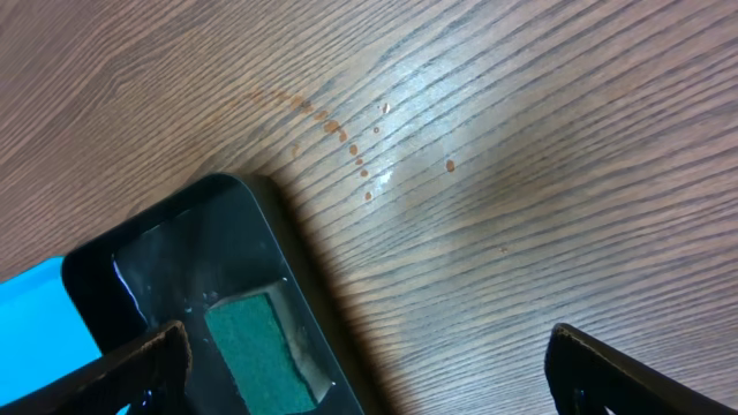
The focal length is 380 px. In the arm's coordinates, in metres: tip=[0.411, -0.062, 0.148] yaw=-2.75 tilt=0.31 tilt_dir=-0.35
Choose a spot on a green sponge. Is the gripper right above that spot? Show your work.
Green sponge: pixel (242, 322)
Where the gripper would land: (422, 208)
Offset right in the picture ≈ -0.118 m
Offset up in the picture ≈ -0.081 m
Picture right, in the arm's axes = (cos(yaw), sin(yaw)) = (cos(-2.75), sin(-2.75)) = (-0.924, -0.382)
Picture up, in the arm's axes = (-sin(yaw), cos(yaw)) = (0.382, -0.924)
Move = offset right × picture right + offset up × picture up = -0.118 × (-0.924, -0.382) + (-0.081) × (0.382, -0.924) = (0.078, 0.120) m
Target = tip + move = (0.411, -0.062) + (0.078, 0.120) = (0.489, 0.058) m
Distance to move = √(0.078² + 0.120²) = 0.143 m
Lined up (within 0.02 m)? 0.143 ≥ 0.02, so no
